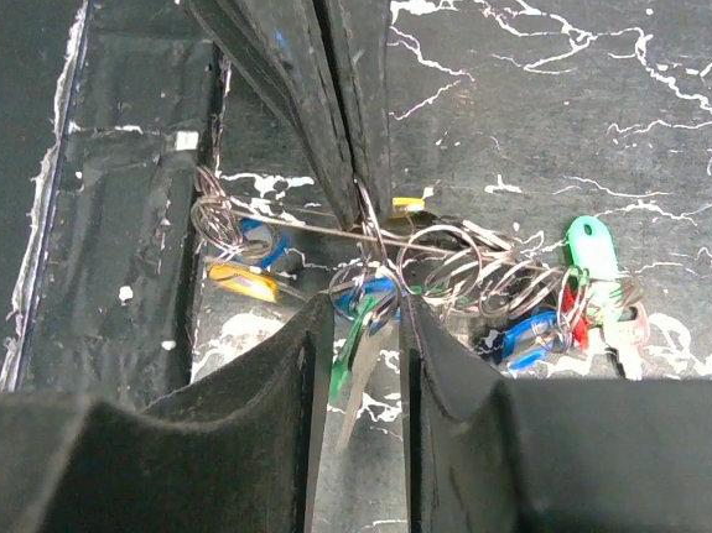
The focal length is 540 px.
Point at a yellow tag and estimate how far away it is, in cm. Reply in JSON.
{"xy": [235, 278], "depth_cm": 23.3}
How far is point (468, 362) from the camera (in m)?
0.09
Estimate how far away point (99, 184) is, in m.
0.24
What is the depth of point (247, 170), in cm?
24.5
